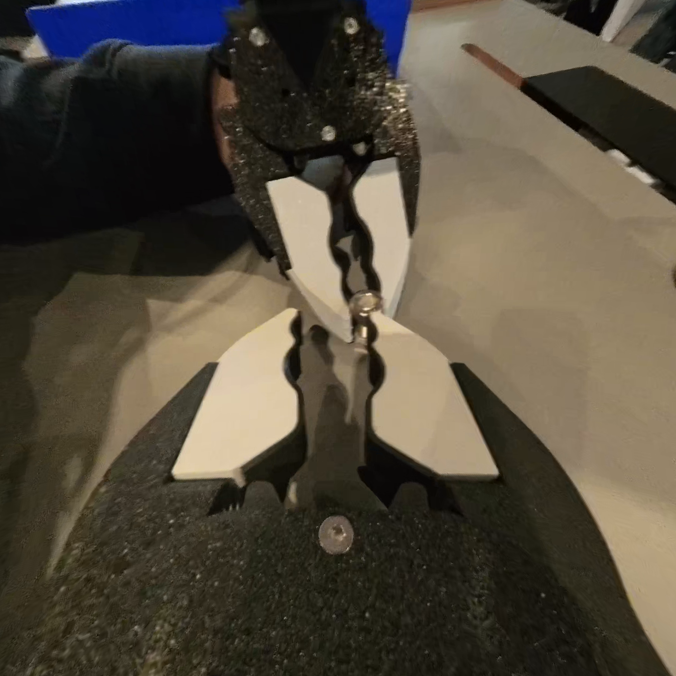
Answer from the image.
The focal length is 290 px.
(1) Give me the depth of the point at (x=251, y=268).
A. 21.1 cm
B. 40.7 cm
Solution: A
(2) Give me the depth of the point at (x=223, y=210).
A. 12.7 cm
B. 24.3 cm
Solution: B
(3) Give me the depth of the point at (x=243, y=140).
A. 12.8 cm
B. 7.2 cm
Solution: A
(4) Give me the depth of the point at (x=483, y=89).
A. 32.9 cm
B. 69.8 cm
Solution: A
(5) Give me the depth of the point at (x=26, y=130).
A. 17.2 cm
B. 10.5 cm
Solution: A
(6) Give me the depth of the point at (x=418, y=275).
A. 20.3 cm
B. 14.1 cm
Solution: A
